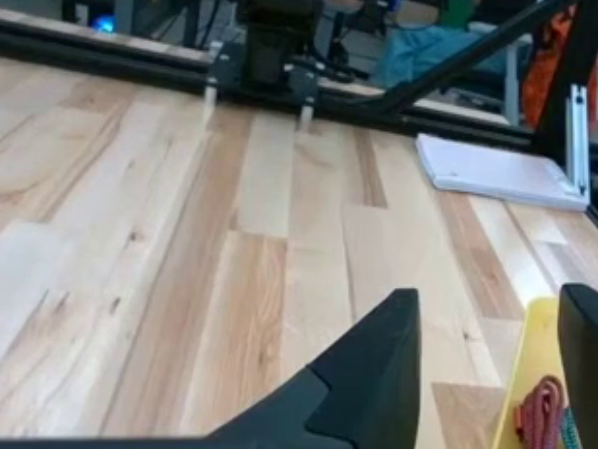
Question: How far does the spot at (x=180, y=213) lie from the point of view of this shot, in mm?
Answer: Estimated at 498 mm.

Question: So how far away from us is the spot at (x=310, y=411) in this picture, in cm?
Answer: Approximately 6.6 cm.

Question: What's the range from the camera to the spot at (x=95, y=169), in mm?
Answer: It's about 535 mm away.

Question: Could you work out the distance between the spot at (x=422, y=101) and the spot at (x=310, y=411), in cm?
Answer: Roughly 81.7 cm in a straight line.

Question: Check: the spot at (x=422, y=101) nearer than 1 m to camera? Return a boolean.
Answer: True

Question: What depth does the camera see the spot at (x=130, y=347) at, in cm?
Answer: Roughly 35.9 cm.

